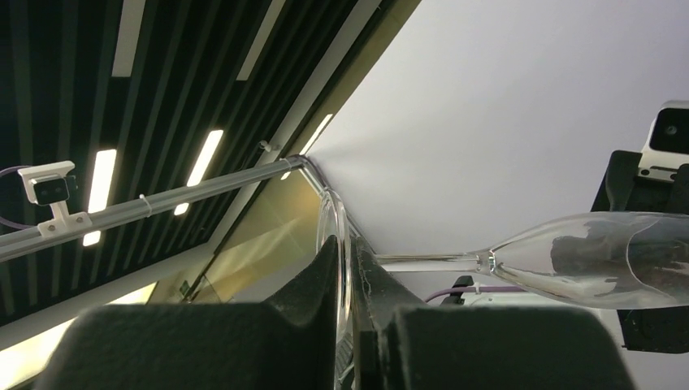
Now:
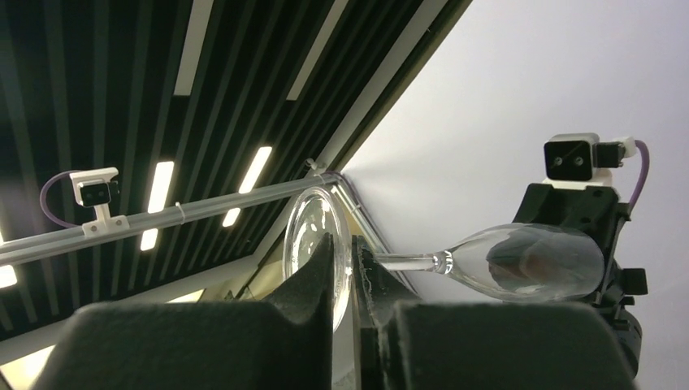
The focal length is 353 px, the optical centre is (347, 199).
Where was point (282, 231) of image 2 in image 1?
[238, 216]
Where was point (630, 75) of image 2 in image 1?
[579, 57]
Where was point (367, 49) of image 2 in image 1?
[318, 26]
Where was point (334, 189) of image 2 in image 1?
[300, 173]
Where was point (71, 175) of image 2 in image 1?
[20, 171]
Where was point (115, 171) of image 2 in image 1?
[71, 165]
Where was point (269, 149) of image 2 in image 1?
[220, 133]
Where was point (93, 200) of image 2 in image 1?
[49, 197]
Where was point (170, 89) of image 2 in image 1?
[107, 70]
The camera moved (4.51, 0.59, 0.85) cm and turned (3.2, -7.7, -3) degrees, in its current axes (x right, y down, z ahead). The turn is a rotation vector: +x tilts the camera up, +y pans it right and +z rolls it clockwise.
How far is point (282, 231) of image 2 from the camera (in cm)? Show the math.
Match in image 1: (238, 216)
Lens distortion: small
Without the rotation = (238, 216) rotated by (-3.2, 7.7, 3) degrees = (287, 231)
Disparity in x = 287 − 282 = 5 px, too small to triangulate
Depth by eye ≈ 405.3 cm
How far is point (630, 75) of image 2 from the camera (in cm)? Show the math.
Match in image 1: (579, 57)
Lens distortion: small
Without the rotation = (579, 57) rotated by (-3.2, 7.7, 3) degrees = (655, 80)
Disparity in x = 655 − 630 = 25 px
Pixels from centre = 655 − 347 = 308 px
Depth = (focal length × move right − pixels from centre × move ahead) / disparity = (353 × 4.51 − 308 × 0.85) / 25 = (1592.03 − 261.8) / 25 = 1330.23 / 25 = 53.2 cm
